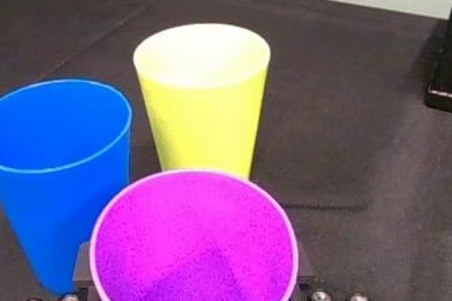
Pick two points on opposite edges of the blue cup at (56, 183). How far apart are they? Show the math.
Physical size: about 5.6 cm
Opposite edges: (2, 211), (129, 147)
Apparent size = sqrt((129 - 2)^2 + (211 - 147)^2) = 142 px
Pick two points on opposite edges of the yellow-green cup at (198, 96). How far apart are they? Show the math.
Physical size: about 5.6 cm
Opposite edges: (141, 90), (262, 104)
Apparent size = sqrt((262 - 141)^2 + (104 - 90)^2) = 122 px
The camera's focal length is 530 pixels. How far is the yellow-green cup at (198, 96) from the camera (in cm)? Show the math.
Distance from the camera = focal length * physical size / apparent size = 530 * 5.6 / 122 = 24.3 cm
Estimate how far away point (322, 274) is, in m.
0.239
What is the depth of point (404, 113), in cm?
33.9
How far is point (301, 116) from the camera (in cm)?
34.4
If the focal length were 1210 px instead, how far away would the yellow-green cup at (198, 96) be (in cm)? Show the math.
Distance from the camera = focal length * physical size / apparent size = 1210 * 5.6 / 122 = 55.5 cm
